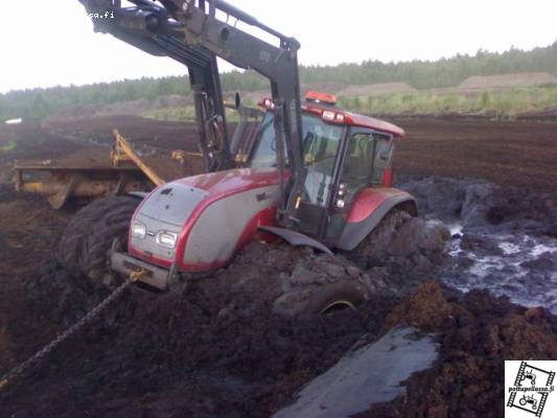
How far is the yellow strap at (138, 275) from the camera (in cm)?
560.5
